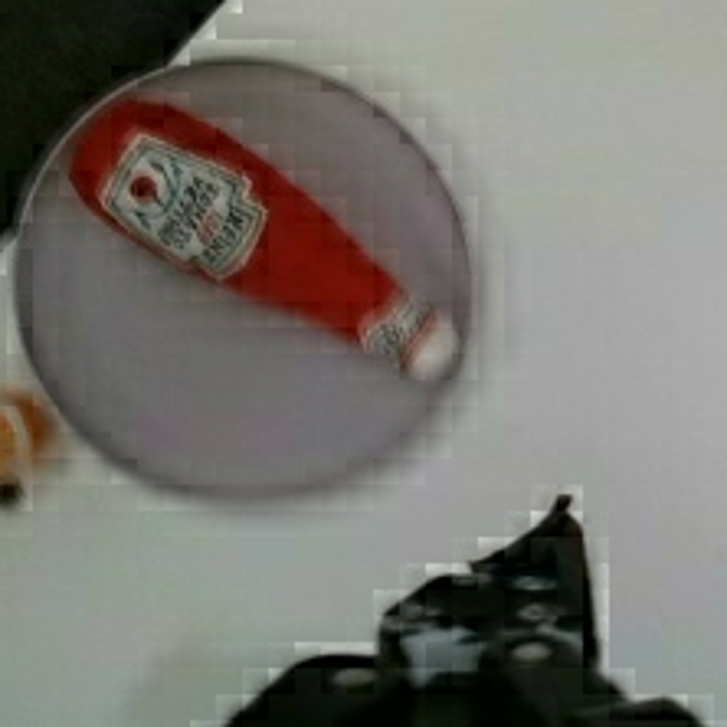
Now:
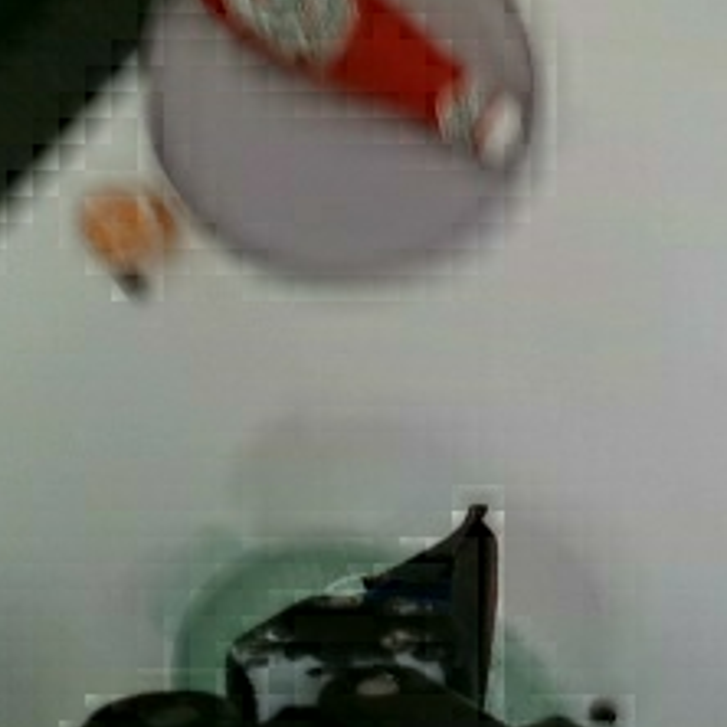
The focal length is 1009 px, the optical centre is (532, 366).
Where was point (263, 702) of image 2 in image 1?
on the gripper
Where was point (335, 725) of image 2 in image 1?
on the gripper
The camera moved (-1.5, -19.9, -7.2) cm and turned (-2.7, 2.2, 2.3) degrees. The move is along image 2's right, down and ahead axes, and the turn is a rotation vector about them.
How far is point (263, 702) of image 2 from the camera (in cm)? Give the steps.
In image 1: it moves with the camera, so can't triangulate
Estimated depth: about 10.5 cm
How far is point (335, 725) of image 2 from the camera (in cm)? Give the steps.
In image 1: it moves with the camera, so can't triangulate
Estimated depth: about 10.0 cm
